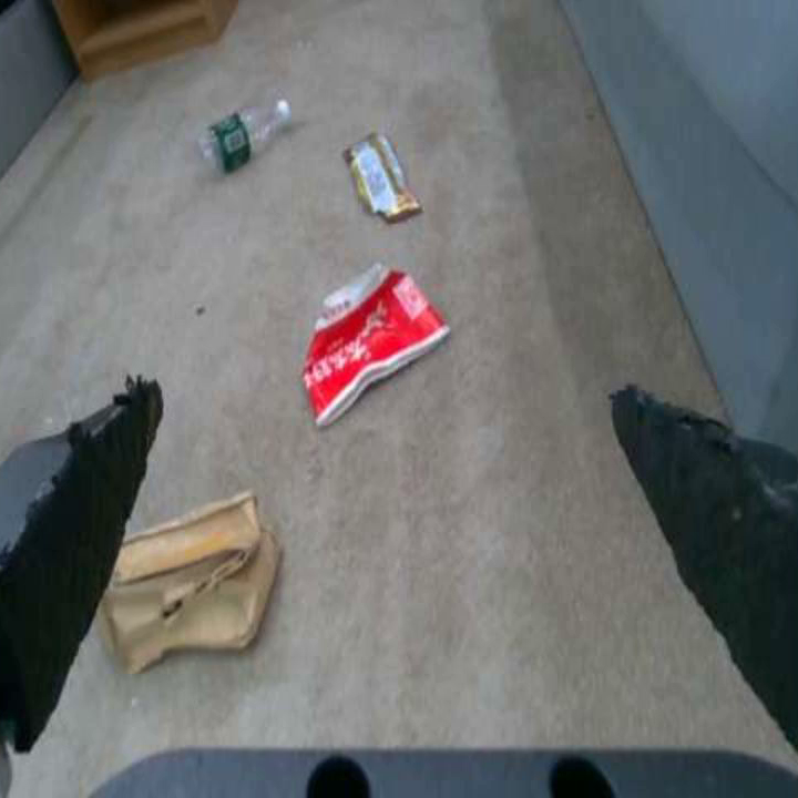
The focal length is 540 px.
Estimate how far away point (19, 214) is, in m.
1.095
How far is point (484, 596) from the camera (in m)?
0.430
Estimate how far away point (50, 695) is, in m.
0.080
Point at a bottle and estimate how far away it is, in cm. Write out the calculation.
Position in the image: (243, 134)
Edges: (205, 157), (290, 111)
Apparent size = √((290 - 205)² + (157 - 111)²) = 97 px
Physical size ≈ 16.9 cm
Depth = focal length · physical size / apparent size = 540 · 16.9 / 97 = 94.1 cm
